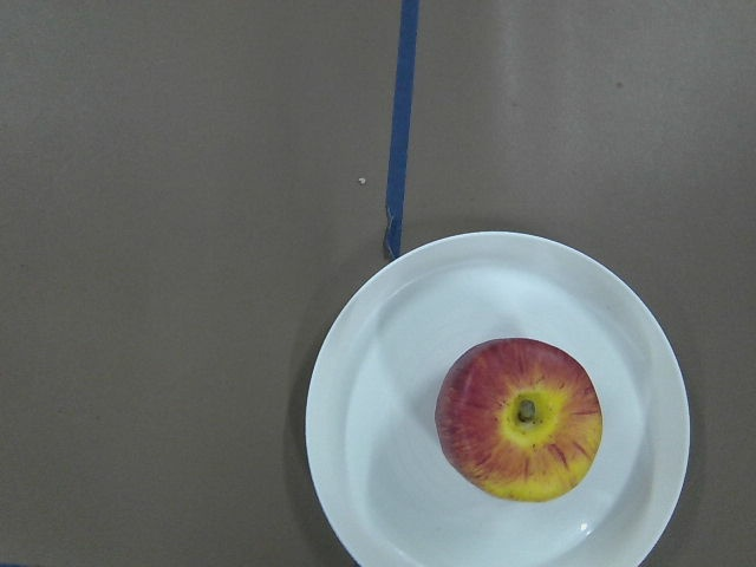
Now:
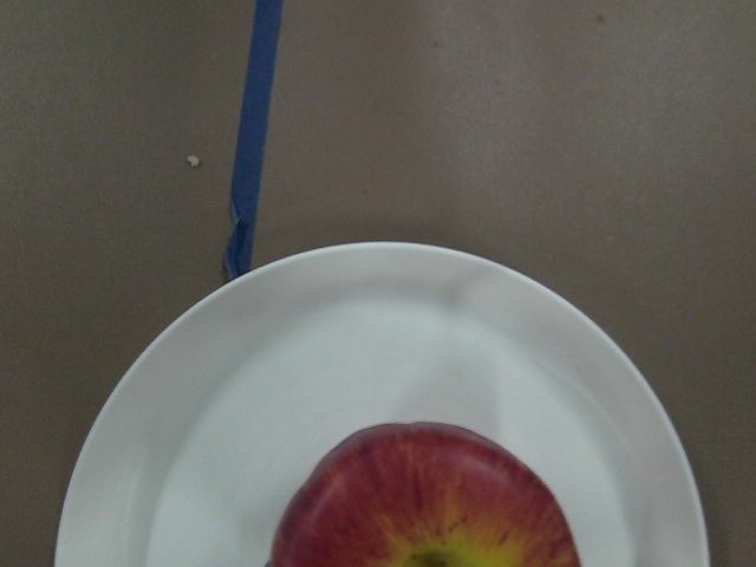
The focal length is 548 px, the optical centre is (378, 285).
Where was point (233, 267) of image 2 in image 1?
[391, 253]
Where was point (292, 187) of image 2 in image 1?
[429, 196]
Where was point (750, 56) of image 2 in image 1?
out of view
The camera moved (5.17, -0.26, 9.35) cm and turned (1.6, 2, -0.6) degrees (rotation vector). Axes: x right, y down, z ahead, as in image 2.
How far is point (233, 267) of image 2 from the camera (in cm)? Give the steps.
Same point in image 1: (391, 253)
Lens distortion: small
Without the rotation = (391, 253) rotated by (-1.6, -2, 0.6) degrees = (372, 268)
Parallax in x = 372 - 233 = 139 px
Pixels from centre = 372 - 378 = -6 px
Depth = (focal length * move right - pixels from centre * move ahead) / parallax = (548 * 5.17 - (-6) * 9.35) / 139 = (2833.16 - (-56.1)) / 139 = 2889.26 / 139 = 20.8 cm
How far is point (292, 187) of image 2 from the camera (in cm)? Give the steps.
Same point in image 1: (429, 196)
Lens distortion: small
Without the rotation = (429, 196) rotated by (-1.6, -2, 0.6) degrees = (410, 212)
Parallax in x = 410 - 292 = 118 px
Pixels from centre = 410 - 378 = 32 px
Depth = (focal length * move right - pixels from centre * move ahead) / parallax = (548 * 5.17 - 32 * 9.35) / 118 = (2833.16 - 299.2) / 118 = 2533.96 / 118 = 21.5 cm
